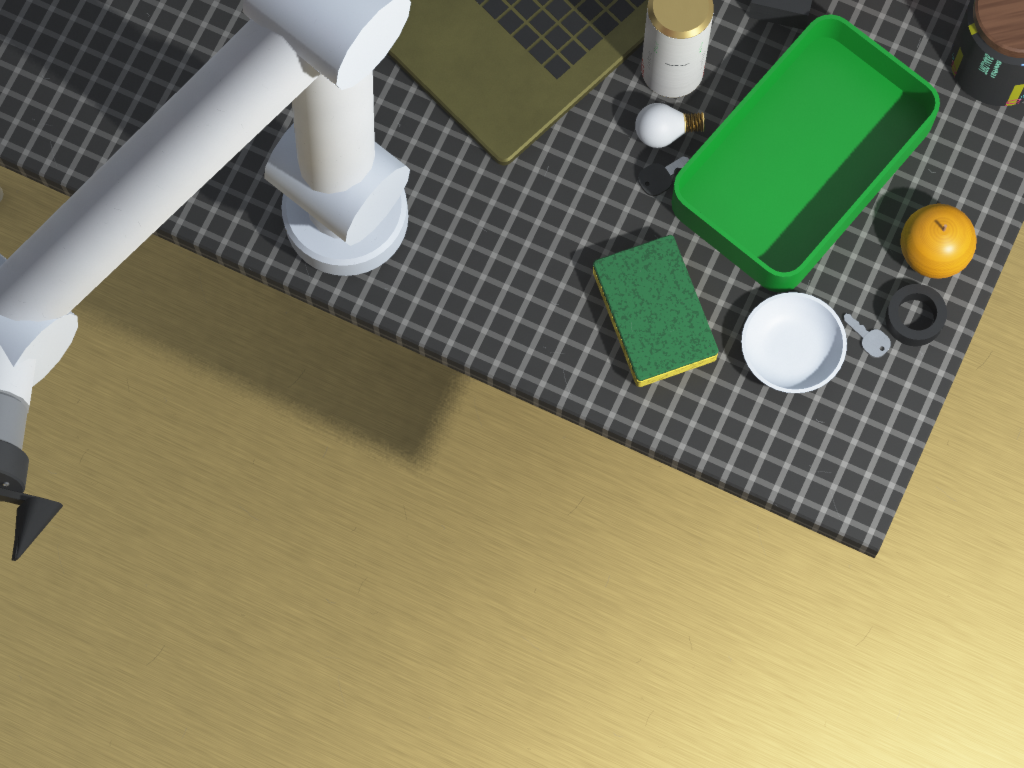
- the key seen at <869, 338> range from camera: 2.1 m
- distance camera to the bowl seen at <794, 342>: 2.1 m
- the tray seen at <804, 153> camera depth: 2.1 m
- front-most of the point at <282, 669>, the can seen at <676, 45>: the can seen at <676, 45>
